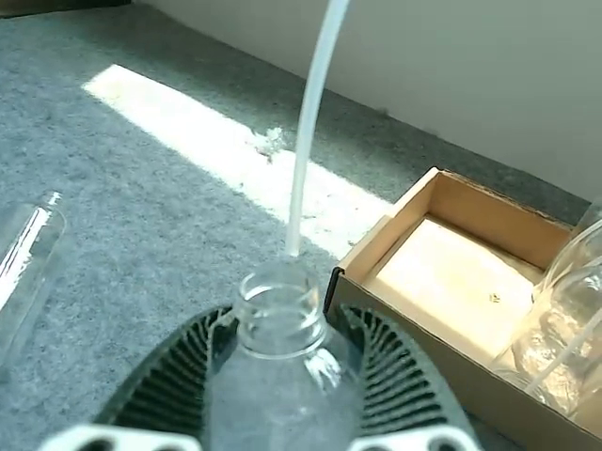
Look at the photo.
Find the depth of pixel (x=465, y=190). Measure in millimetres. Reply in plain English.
The depth of pixel (x=465, y=190) is 326 mm.

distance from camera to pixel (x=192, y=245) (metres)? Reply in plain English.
From where the picture was taken, pixel (x=192, y=245) is about 0.285 m away.

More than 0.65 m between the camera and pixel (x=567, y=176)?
No

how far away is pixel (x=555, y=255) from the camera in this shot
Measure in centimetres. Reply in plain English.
Measured from the camera, pixel (x=555, y=255) is 30.8 cm away.

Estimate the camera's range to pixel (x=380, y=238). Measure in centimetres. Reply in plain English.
Pixel (x=380, y=238) sits 27.3 cm from the camera.

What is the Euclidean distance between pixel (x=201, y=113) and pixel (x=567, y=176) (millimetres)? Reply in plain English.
A straight line from pixel (x=201, y=113) to pixel (x=567, y=176) would be 362 mm long.

